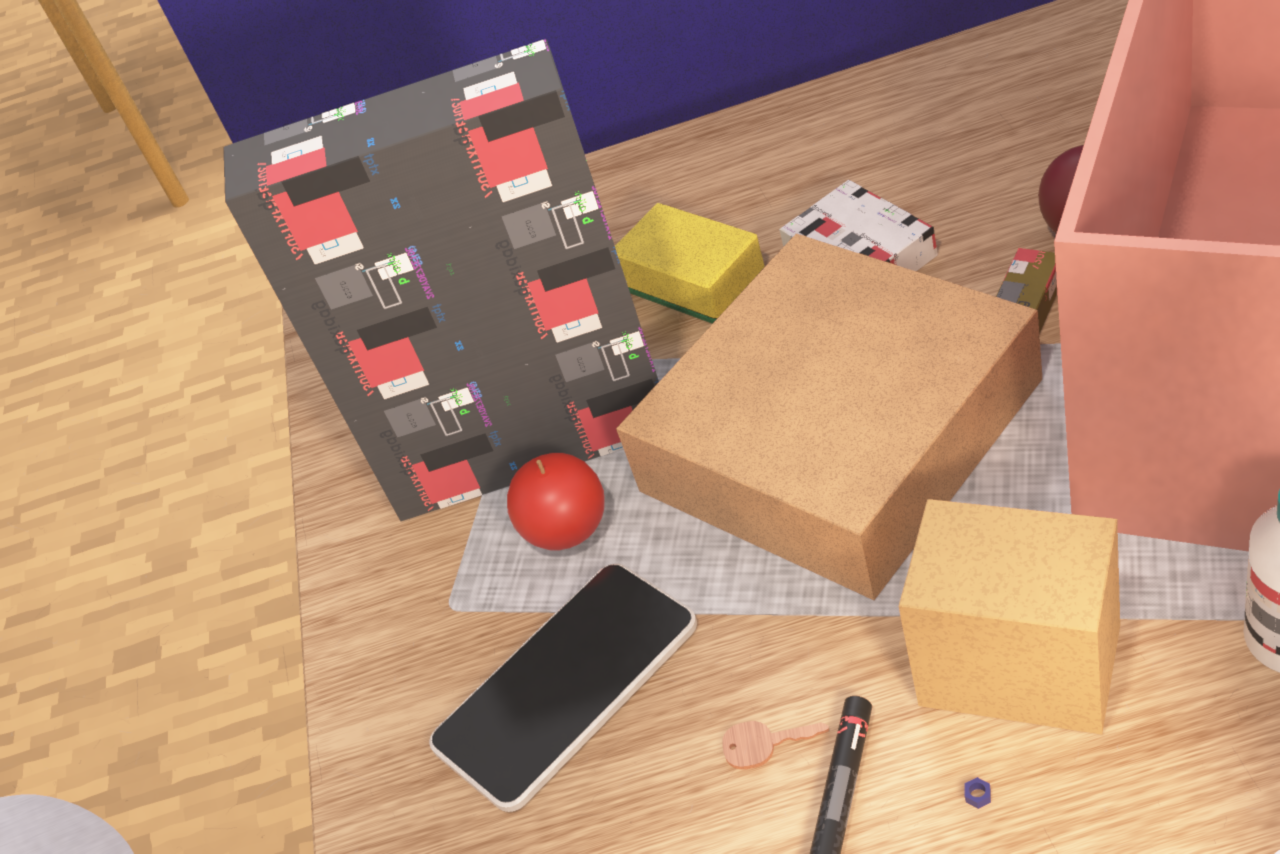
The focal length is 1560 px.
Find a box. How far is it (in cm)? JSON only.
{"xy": [834, 409], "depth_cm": 92.8}
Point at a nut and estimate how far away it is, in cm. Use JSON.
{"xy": [974, 786], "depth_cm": 80.8}
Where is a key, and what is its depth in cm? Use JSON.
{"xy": [761, 742], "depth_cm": 85.5}
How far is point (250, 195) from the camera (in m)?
0.842
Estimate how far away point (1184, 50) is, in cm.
105.5
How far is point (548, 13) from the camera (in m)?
1.265
